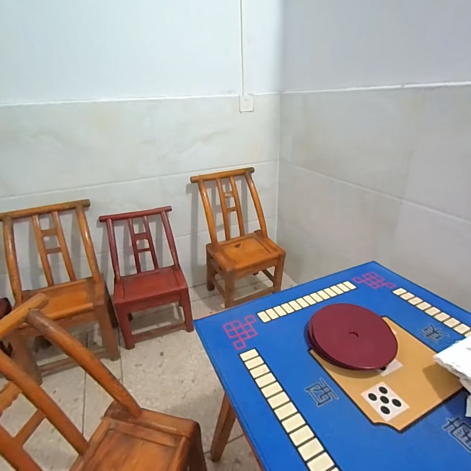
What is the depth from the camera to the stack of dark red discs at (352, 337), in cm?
70.7
